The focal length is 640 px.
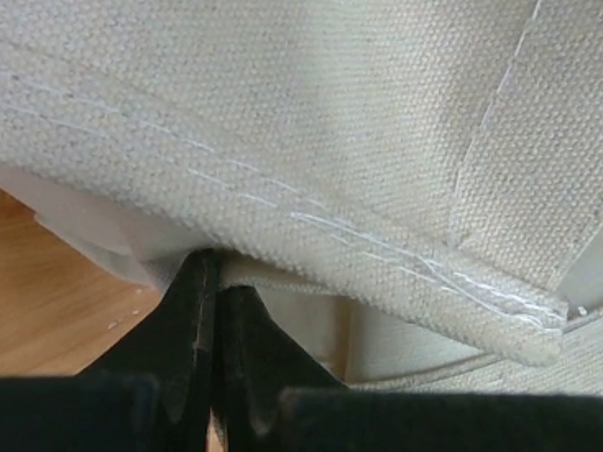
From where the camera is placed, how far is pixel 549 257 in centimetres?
10.6

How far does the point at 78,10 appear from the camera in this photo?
2.89 inches

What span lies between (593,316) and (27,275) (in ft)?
0.558

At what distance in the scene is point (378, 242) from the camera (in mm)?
95

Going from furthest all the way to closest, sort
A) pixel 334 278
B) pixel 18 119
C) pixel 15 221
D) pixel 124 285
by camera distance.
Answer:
pixel 124 285 > pixel 15 221 > pixel 334 278 > pixel 18 119

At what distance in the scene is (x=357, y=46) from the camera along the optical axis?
93mm

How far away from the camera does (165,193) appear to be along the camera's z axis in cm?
7.7

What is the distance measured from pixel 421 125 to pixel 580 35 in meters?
0.026

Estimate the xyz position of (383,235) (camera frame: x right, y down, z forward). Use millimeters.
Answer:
(12, 1, 96)

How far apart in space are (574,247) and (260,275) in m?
0.050

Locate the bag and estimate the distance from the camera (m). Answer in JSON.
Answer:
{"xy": [181, 10], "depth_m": 0.078}

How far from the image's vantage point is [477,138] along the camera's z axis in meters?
0.103

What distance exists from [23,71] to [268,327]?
54mm

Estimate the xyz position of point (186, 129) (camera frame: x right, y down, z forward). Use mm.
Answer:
(-14, -12, 78)

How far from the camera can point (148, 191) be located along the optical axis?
76mm

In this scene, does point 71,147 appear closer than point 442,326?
Yes

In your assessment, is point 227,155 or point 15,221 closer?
point 227,155

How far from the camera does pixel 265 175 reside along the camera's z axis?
8.5 cm
